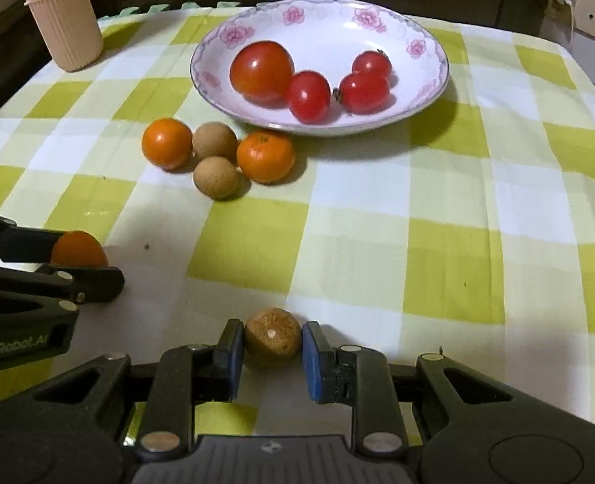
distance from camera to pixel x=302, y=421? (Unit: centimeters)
14.7 cm.
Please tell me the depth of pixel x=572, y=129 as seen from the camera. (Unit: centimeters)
22.5 cm.
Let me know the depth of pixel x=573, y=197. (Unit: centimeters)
19.6 cm.
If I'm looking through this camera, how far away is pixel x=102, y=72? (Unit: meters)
0.294 m.
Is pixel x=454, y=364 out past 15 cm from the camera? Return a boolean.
False
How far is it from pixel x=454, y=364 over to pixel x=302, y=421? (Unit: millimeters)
84 mm.
